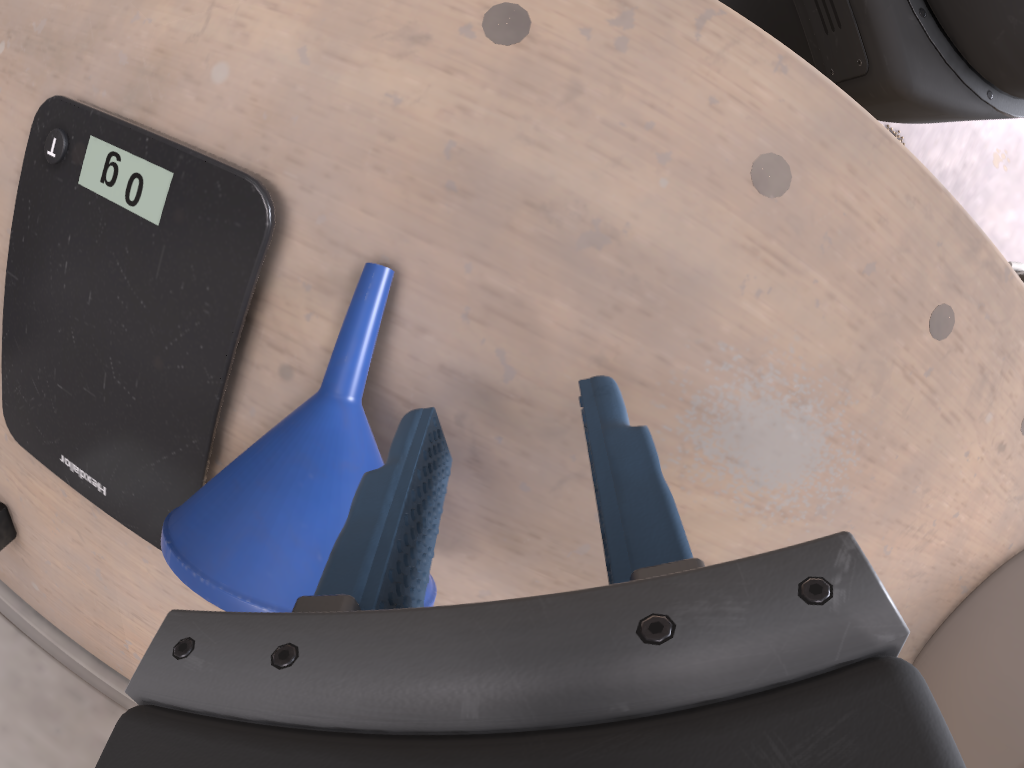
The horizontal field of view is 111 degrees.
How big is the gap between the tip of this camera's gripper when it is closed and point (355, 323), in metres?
0.08

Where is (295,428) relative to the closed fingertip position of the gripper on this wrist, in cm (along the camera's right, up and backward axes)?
(-7.8, -0.5, -2.5)

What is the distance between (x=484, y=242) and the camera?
7.92 inches

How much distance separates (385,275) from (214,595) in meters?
0.13

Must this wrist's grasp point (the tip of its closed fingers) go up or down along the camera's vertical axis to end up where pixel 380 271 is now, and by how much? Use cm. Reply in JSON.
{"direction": "up", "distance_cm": 5.4}

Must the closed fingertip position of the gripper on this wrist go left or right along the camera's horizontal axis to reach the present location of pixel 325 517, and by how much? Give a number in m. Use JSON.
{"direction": "left", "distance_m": 0.062}

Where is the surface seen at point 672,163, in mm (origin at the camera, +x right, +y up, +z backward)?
(62, 85, -186)

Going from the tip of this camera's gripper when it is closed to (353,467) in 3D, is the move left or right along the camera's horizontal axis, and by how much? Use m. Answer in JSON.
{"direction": "left", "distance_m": 0.056}

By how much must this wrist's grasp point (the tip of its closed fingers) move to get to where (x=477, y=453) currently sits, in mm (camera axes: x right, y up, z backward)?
(-16, -20, -80)

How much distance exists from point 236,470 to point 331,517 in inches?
1.66

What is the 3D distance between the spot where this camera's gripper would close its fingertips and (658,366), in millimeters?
88

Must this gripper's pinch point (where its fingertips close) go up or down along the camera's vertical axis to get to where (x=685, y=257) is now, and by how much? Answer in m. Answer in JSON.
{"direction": "up", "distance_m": 0.061}

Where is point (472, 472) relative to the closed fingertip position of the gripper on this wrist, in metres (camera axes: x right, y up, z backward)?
(-0.018, -0.029, -0.084)

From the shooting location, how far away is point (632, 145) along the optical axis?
0.18 meters

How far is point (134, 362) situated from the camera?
209 millimetres

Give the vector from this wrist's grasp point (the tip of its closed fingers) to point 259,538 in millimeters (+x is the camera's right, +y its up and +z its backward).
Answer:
(-81, -39, 3)

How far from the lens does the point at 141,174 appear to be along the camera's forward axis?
0.18m

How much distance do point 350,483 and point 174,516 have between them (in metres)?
0.07

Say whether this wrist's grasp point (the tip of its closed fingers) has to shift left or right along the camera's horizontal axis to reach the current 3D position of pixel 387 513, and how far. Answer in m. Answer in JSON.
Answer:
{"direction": "left", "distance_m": 0.027}

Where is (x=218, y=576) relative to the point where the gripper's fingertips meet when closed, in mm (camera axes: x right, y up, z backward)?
(-93, -50, 13)
